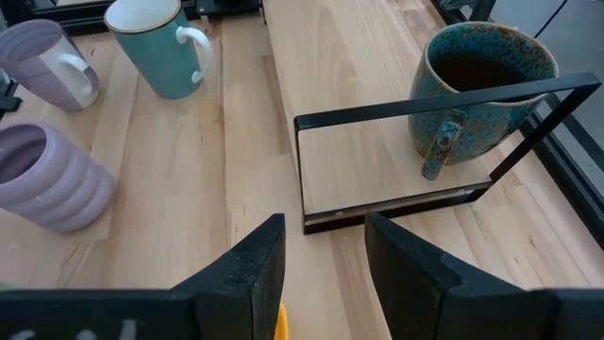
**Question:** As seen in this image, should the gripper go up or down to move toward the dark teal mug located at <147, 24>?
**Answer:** up

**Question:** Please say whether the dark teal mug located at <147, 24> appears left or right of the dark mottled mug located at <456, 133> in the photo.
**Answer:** left

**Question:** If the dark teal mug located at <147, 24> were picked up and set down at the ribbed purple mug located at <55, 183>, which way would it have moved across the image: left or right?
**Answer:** left

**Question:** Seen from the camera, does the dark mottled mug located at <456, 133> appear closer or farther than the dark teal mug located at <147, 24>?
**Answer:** closer

